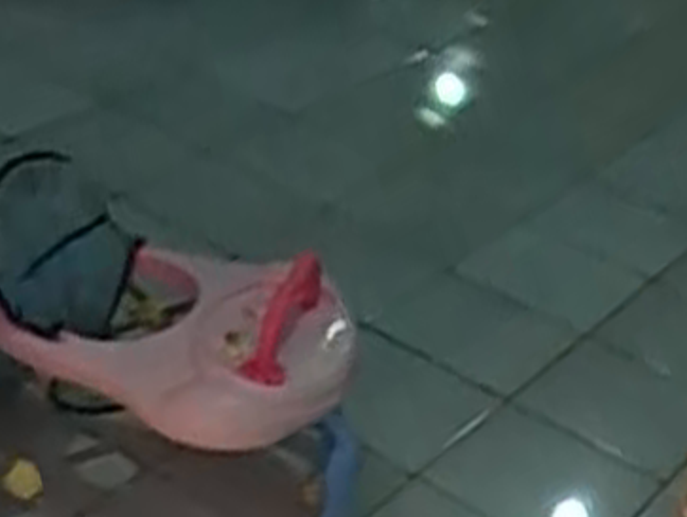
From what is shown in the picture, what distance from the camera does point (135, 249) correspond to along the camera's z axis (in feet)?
6.55

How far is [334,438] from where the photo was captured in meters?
2.20

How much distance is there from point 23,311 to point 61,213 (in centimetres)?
15.9

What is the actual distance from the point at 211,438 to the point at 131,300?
0.38m

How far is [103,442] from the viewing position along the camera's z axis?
2011 millimetres

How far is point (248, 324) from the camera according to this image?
1.90 m

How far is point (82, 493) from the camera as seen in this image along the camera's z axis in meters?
2.04

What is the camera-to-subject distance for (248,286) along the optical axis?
1.94 m

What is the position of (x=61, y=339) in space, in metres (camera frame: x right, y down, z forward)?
(-0.351, 0.101, 1.842)

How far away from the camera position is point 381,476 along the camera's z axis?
2.19 m

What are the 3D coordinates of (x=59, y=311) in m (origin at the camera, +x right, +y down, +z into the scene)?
(-0.381, 0.071, 1.985)

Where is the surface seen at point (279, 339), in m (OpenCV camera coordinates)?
(-0.078, 0.098, 1.799)

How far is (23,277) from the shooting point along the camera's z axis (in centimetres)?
189.1

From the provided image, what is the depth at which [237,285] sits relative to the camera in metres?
1.91
